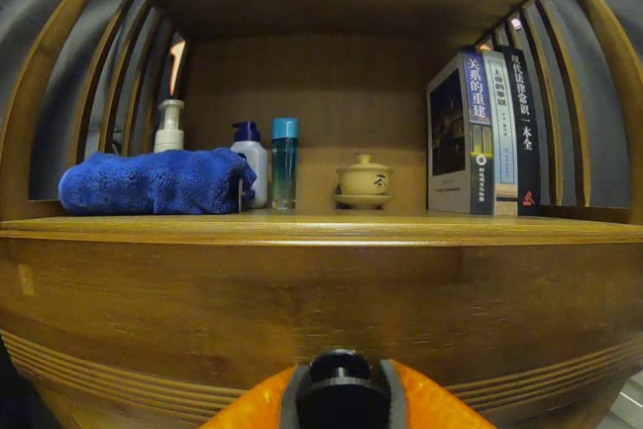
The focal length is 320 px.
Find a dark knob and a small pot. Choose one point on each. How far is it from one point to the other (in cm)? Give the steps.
Dark knob: at (342, 399), depth ≈ 11.1 cm
Small pot: at (364, 176), depth ≈ 44.1 cm
Offset across the image ≈ 16.6 cm
Depth offset = 44.1 - 11.1 = 33.0 cm
Distance = √(offset across the image² + depth offset²) = √(16.6² + 33.0²) = 36.9 cm
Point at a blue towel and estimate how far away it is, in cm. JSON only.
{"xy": [170, 181], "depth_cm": 23.0}
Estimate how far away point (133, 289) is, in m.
0.138
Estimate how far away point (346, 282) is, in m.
0.145
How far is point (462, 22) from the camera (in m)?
0.406
